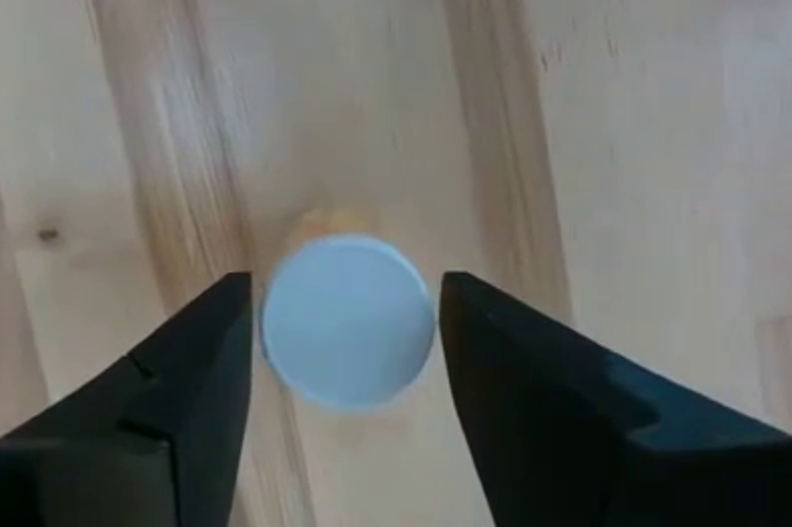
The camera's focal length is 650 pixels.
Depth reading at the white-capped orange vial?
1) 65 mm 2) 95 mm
2
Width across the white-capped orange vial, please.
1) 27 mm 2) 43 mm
1
